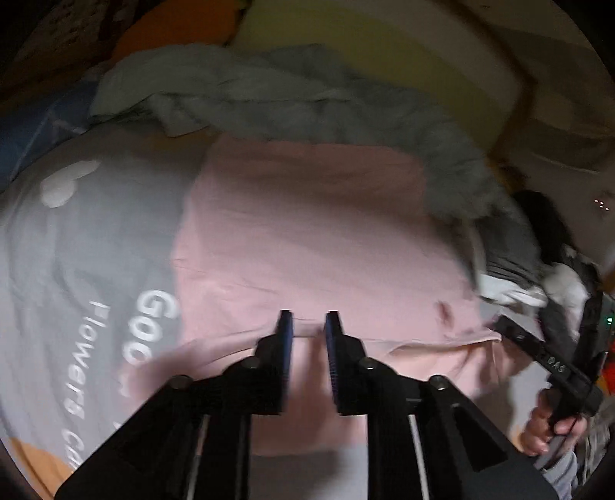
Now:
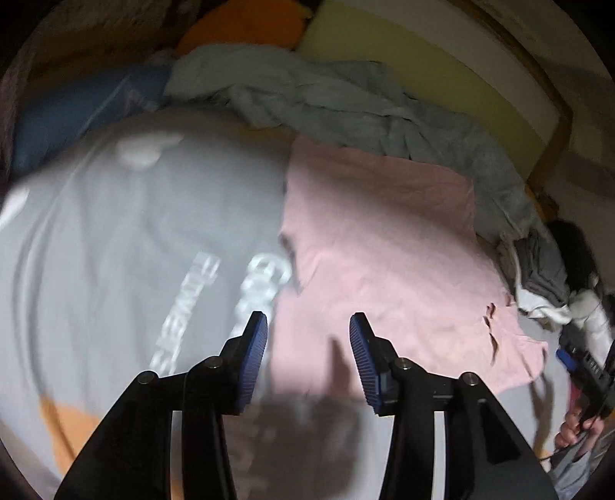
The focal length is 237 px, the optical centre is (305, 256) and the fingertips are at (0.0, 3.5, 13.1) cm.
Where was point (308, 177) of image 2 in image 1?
[213, 186]
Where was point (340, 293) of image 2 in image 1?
[225, 325]
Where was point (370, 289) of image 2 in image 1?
[266, 314]
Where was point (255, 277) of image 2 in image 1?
[141, 316]
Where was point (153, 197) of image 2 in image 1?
[64, 238]
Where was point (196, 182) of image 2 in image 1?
[100, 214]
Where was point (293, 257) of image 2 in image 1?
[179, 288]
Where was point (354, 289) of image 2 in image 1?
[243, 318]
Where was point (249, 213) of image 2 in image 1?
[142, 243]
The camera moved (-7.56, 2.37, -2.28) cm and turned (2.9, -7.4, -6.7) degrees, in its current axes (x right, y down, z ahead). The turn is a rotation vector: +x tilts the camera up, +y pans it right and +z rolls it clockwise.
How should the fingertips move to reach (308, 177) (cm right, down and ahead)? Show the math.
Same point in image 1: (213, 186)
Lens distortion: too large to triangulate
Depth by eye ≈ 33.4 cm
Right of the camera ≈ 0.5 cm
Down from the camera ≈ -11.6 cm
Offset = (right, down, depth) − fingertips = (0.5, -11.6, 33.4) − (0.0, 3.5, 13.1) = (0.5, -15.1, 20.3) cm
Between the fingers? no
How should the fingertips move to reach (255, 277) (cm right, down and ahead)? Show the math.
Same point in image 1: (141, 316)
Lens distortion: too large to triangulate
Depth by eye ≈ 18.5 cm
Right of the camera = (x − centre x) × depth / focal length = (255 − 305) × 18.5 / 237 = -3.9 cm
Down from the camera = (y − centre y) × depth / focal length = (277 − 256) × 18.5 / 237 = 1.6 cm
Offset = (right, down, depth) − fingertips = (-3.9, 1.6, 18.5) − (0.0, 3.5, 13.1) = (-3.9, -1.9, 5.4) cm
Between the fingers? no
